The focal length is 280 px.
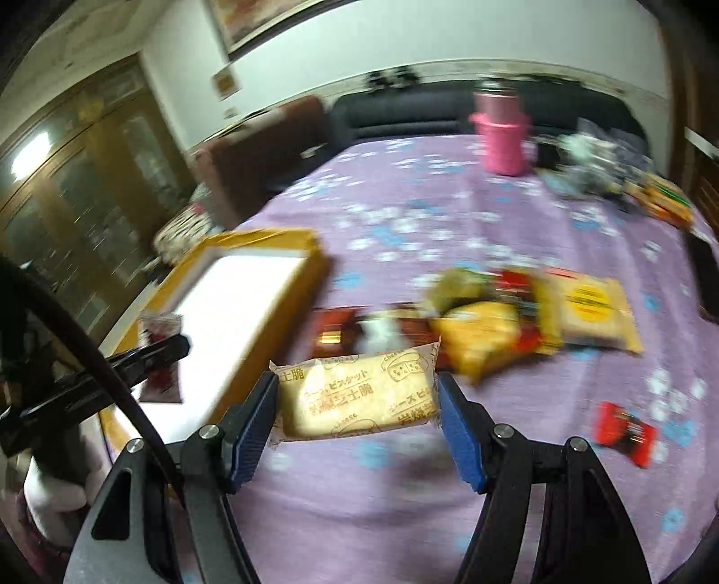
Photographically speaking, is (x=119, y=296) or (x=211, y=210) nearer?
(x=211, y=210)

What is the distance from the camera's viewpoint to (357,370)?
122mm

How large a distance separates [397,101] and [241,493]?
160.8 cm

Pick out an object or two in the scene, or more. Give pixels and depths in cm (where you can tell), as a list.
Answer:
- small red candy [624, 431]
- clear cheese biscuit pack [359, 397]
- box [314, 265]: 30.4 cm

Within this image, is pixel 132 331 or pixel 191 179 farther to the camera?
pixel 191 179

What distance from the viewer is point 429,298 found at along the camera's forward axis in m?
0.23

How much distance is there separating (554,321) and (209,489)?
0.22 m

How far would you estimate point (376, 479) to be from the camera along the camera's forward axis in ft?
0.52

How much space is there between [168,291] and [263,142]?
126.9 cm

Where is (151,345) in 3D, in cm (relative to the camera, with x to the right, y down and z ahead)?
(-14.3, 2.9, 15.4)

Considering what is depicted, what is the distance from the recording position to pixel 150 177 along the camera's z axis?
2.16 meters

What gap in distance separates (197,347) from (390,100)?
1500 millimetres

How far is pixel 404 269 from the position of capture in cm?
29.1

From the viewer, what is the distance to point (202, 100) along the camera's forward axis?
1827mm

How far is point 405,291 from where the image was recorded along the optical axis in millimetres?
268

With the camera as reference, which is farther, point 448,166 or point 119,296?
point 119,296

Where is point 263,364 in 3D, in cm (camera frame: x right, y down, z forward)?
(-8.5, 5.5, 23.9)

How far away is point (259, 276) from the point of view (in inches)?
13.73
